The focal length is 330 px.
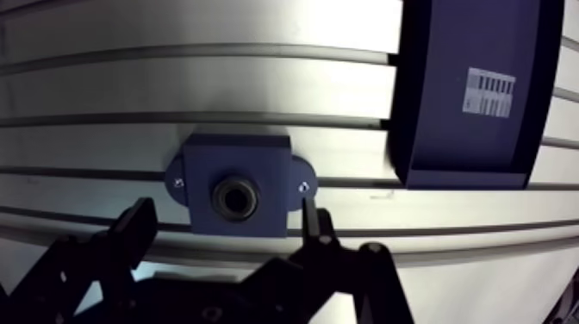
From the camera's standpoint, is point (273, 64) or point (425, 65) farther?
point (273, 64)

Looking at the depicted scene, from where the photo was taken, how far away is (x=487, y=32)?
20.2 cm

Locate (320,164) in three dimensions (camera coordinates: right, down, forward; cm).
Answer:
(2.7, -0.5, 25.3)

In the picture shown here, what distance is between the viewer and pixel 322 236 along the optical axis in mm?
129

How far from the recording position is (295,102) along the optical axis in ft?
0.763

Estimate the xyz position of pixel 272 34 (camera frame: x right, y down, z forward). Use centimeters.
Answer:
(-0.9, -9.3, 21.1)

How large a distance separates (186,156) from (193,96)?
0.143 feet

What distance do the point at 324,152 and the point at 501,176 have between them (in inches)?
6.00

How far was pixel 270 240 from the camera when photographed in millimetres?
284

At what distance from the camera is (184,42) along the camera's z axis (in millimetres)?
211

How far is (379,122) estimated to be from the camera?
25.0 cm

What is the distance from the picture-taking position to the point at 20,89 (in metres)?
0.215

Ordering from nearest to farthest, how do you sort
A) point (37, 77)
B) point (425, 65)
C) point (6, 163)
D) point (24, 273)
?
point (425, 65) → point (37, 77) → point (6, 163) → point (24, 273)

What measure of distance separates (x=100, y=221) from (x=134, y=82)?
14.5 centimetres

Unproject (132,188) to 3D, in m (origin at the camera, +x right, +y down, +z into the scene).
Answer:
(-0.131, 0.015, 0.260)

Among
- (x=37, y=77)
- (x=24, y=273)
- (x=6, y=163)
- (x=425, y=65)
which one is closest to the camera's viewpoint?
(x=425, y=65)

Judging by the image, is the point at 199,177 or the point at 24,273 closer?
the point at 199,177

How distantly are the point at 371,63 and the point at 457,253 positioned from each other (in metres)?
0.211

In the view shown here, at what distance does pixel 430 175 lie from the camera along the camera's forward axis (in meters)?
0.229

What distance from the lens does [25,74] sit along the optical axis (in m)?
0.210

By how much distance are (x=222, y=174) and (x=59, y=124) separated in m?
0.157

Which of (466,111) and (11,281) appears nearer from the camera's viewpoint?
(466,111)

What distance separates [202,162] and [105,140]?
3.67 inches
